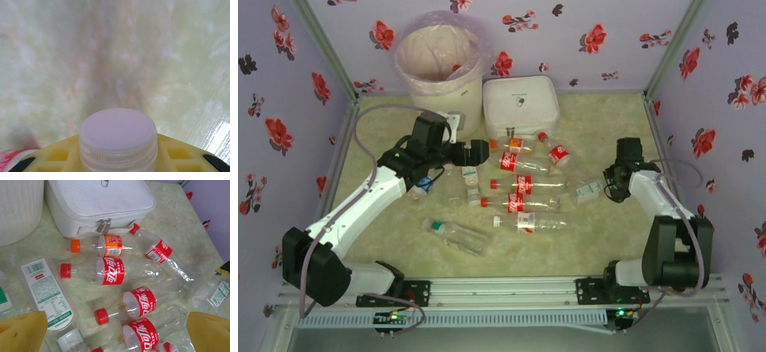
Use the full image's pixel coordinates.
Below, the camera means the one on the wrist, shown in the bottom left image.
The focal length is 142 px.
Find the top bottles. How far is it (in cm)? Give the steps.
Pixel: (108, 246)
Endpoints: (70, 244), (134, 246)
Size in pixels = √((134 - 70)² + (246 - 244)²) = 64 px
Real size ≈ 15.3 cm
Distance = focal length × real size / size in pixels = 142 × 15.3 / 64 = 33.9 cm
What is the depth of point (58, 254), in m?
0.32
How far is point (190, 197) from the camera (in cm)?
70.6
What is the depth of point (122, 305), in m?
0.29
